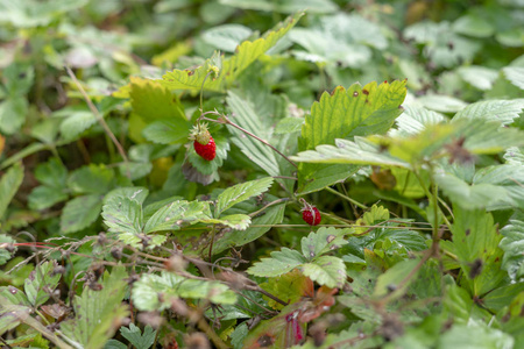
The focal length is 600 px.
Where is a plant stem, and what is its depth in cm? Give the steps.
Location: (98, 115)
Opposite edges: (66, 65), (129, 176)
Size in the image = √((129 − 66)² + (176 − 65)²) = 128 px
Physical size ≈ 5.9 cm
Depth = focal length × physical size ÷ size in the image = 600 × 5.9 ÷ 128 = 27.7 cm
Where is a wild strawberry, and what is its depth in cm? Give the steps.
Location: (204, 142)
Opposite edges: (197, 126), (210, 161)
Size in the image = √((210 − 197)² + (161 − 126)²) = 37 px
Physical size ≈ 1.4 cm
Depth = focal length × physical size ÷ size in the image = 600 × 1.4 ÷ 37 = 22.7 cm
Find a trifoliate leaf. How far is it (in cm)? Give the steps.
Location: (241, 193)
Opposite edges: (214, 208), (271, 178)
Size in the image = √((271 − 214)² + (208 − 178)²) = 64 px
Physical size ≈ 2.3 cm
Depth = focal length × physical size ÷ size in the image = 600 × 2.3 ÷ 64 = 21.6 cm
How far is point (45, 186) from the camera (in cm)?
28.9
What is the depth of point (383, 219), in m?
0.22
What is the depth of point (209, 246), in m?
0.22
